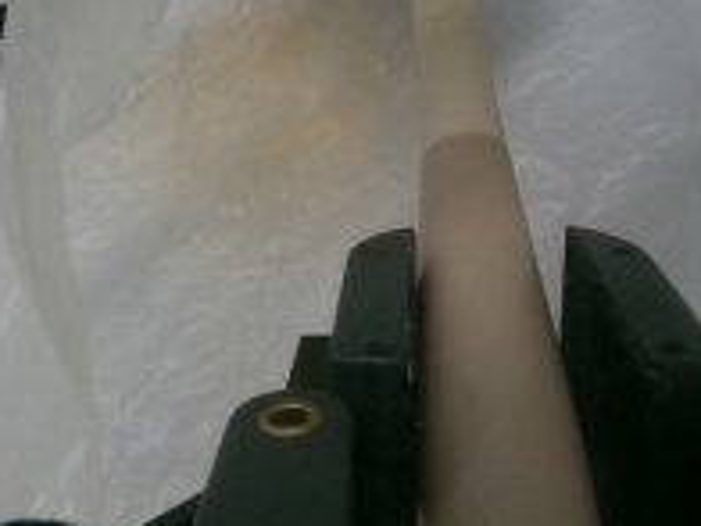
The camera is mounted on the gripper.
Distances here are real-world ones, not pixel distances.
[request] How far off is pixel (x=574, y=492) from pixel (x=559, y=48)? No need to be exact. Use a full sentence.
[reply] A string stretched from pixel (x=559, y=48) to pixel (x=574, y=492) would measure 20 centimetres.
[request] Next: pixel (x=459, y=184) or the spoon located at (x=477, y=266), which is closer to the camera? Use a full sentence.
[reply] Of pixel (x=459, y=184) and the spoon located at (x=477, y=266), the lower depth value goes to the spoon located at (x=477, y=266).
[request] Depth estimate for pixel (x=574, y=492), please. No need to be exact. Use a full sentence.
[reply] The z-distance from the camera to pixel (x=574, y=492) is 7 centimetres.
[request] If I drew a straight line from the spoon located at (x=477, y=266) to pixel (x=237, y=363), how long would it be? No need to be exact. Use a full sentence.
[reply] The distance separating the spoon located at (x=477, y=266) and pixel (x=237, y=363) is roughly 10 centimetres.
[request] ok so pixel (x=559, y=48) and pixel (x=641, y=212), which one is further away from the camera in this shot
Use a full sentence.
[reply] When pixel (x=559, y=48) and pixel (x=641, y=212) are compared by camera distance, the farther is pixel (x=559, y=48).
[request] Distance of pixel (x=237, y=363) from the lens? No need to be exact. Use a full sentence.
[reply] The photo places pixel (x=237, y=363) at a depth of 19 centimetres.
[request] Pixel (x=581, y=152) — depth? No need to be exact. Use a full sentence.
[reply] The z-distance from the camera to pixel (x=581, y=152) is 22 centimetres.
